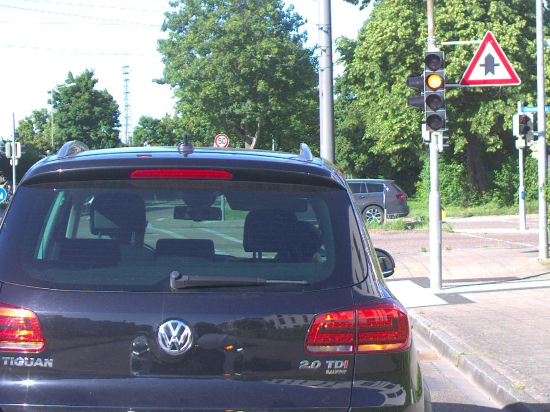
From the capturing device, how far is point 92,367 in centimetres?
466

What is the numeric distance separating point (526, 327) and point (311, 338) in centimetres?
974

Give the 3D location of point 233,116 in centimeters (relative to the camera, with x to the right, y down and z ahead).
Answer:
(-212, -448, 7209)

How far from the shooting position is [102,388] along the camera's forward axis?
464 centimetres

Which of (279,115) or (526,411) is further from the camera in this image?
(279,115)

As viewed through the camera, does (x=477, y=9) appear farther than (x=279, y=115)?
No

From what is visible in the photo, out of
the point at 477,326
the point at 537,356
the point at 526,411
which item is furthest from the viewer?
the point at 477,326

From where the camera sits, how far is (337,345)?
482 cm

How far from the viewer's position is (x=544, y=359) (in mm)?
11583

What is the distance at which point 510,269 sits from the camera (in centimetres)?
2241

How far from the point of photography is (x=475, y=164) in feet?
193

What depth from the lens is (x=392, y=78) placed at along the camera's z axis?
50.7m

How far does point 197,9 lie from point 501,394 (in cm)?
5861

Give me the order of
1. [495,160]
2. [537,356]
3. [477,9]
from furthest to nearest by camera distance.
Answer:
1. [495,160]
2. [477,9]
3. [537,356]

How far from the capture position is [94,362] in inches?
183

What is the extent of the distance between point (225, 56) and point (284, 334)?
61827 mm

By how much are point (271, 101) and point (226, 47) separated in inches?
131

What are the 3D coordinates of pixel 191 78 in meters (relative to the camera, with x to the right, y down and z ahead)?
(-3.95, -5.97, 67.05)

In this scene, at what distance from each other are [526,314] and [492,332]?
1.72 m

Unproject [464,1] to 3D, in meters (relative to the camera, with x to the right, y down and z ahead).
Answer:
(6.53, -7.02, 49.14)

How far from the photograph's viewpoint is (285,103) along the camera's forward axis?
67.8 meters

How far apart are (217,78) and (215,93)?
3.32 feet

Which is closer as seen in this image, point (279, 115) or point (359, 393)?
point (359, 393)
